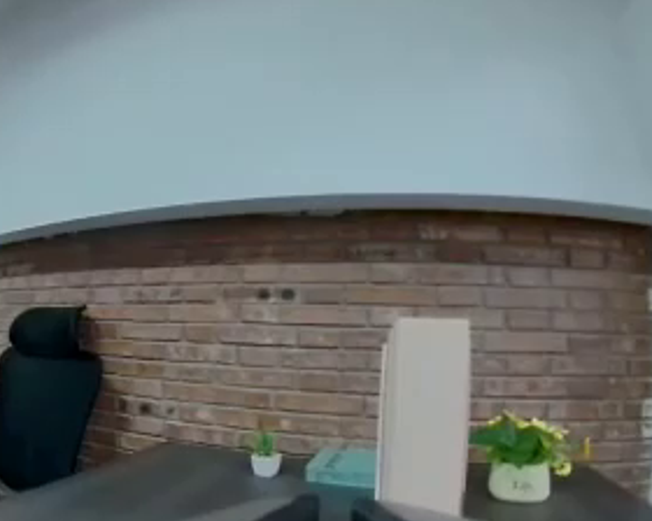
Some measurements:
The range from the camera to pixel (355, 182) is 86cm.
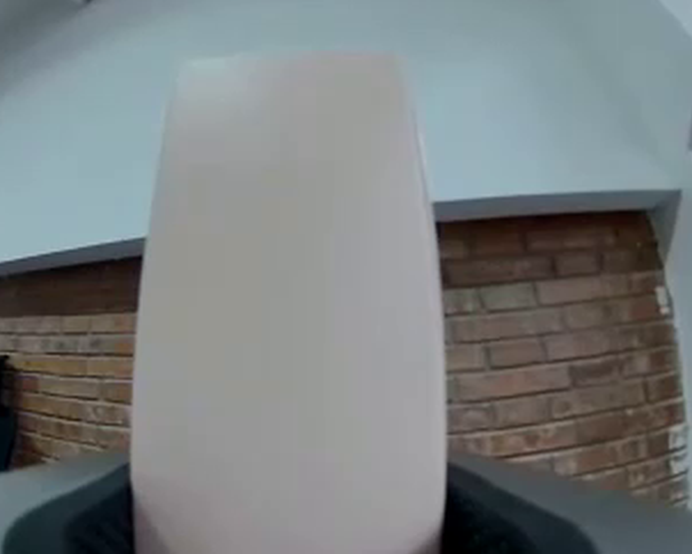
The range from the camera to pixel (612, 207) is 67cm.
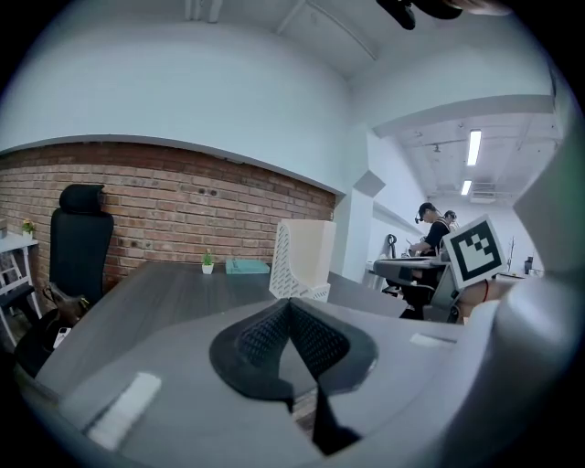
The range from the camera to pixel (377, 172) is 111cm.
